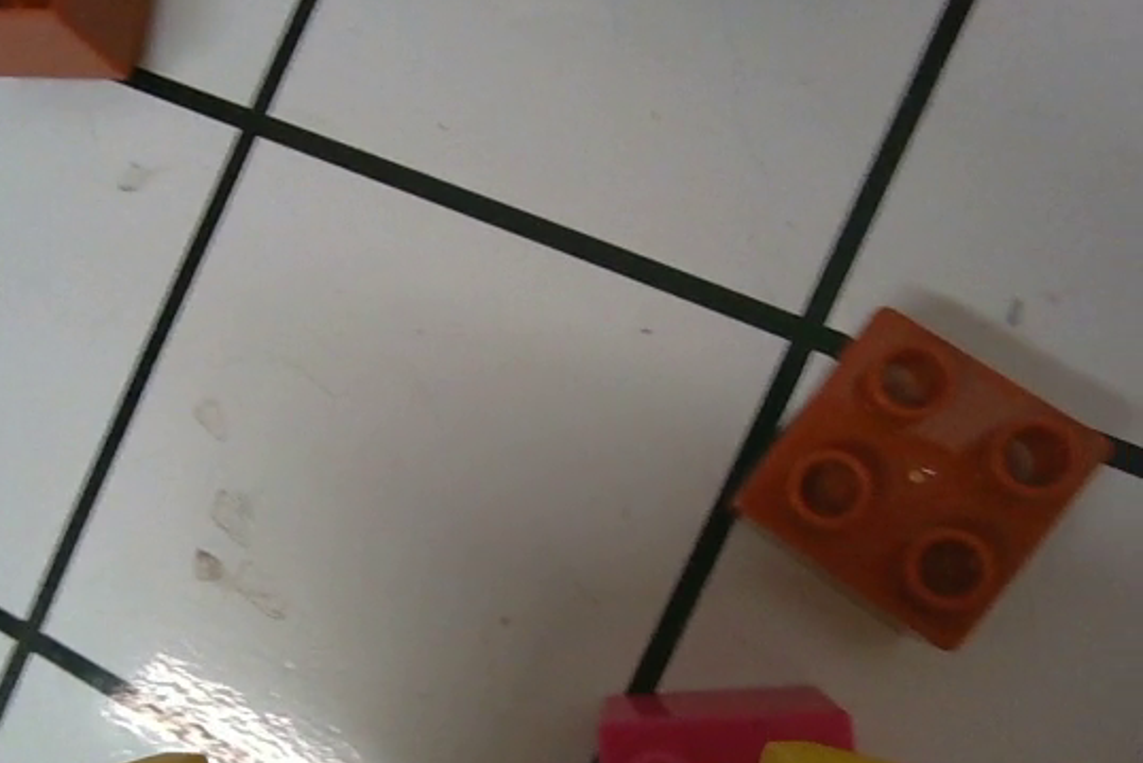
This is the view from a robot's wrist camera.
Q1. If paper is unrolled rightward across the image from beyond both, which of the pink brick at (683, 751) or the orange lego at (923, 475) vanishes under it first?
A1. the pink brick

Q2. A hand reaching in from which edge of the photo is less likely to knock the orange lego at (923, 475), right or left?
A2. left

Q3. In OpenGL-style texture coordinates with v = 0 at the bottom of the image, which has the greater v, the orange lego at (923, 475) or the pink brick at (683, 751)?
A3. the orange lego

